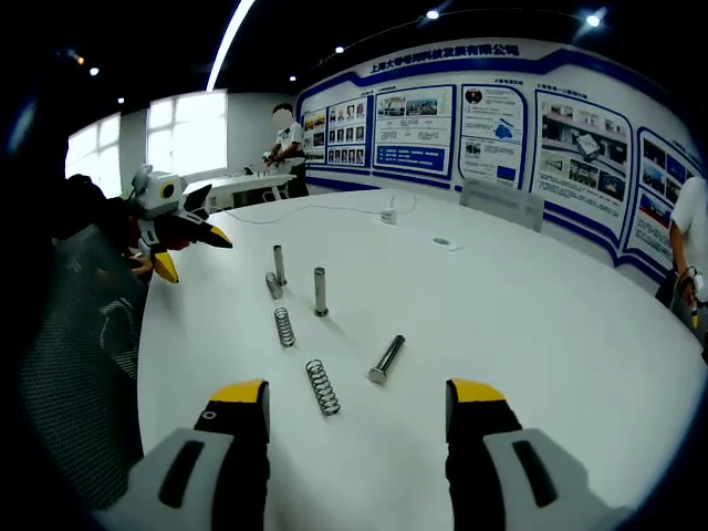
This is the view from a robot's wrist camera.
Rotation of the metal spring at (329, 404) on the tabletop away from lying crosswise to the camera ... 68°
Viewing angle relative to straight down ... 63°
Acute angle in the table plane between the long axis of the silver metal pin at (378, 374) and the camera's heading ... 33°
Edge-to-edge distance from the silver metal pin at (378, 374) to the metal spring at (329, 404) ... 3.2 cm
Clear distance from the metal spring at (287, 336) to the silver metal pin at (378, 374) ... 8.5 cm
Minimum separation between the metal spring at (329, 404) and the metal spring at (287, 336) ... 3.1 cm
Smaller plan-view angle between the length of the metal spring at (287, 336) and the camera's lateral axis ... 66°
